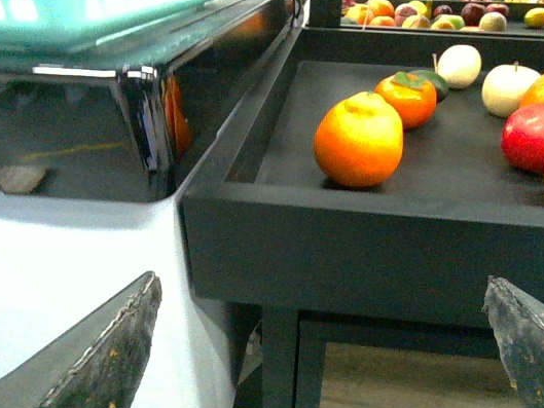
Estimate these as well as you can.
- d(the surface at 476,167, the surface at 491,160): 3.5 cm
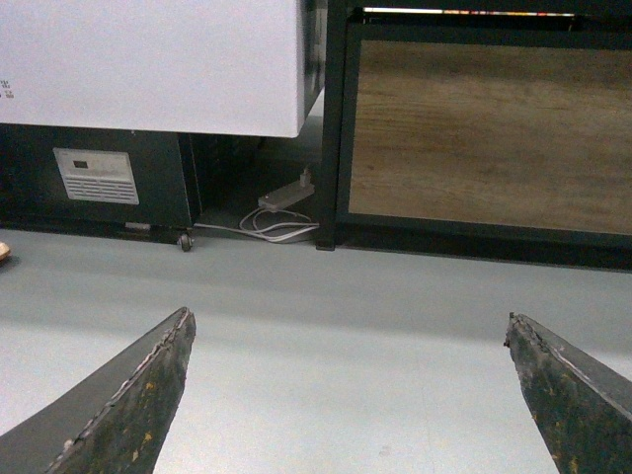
- d(the surface at 104,440, the surface at 34,417): 1.2 cm
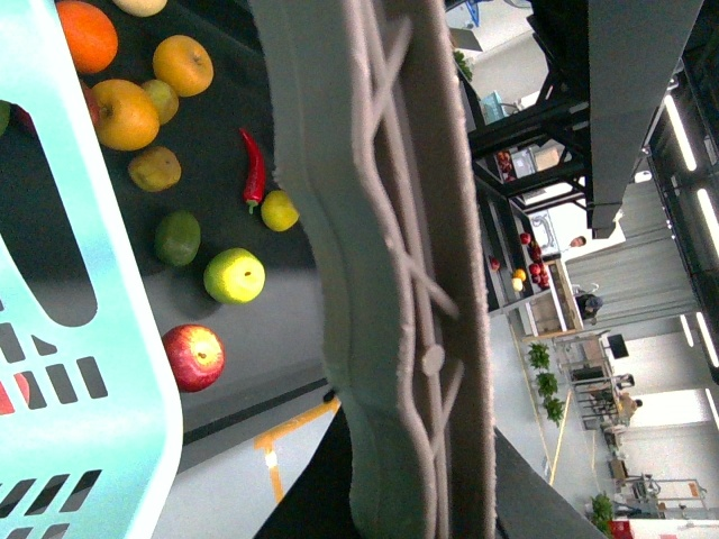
- d(the surface at 156,73, the surface at 183,224): 23.9 cm
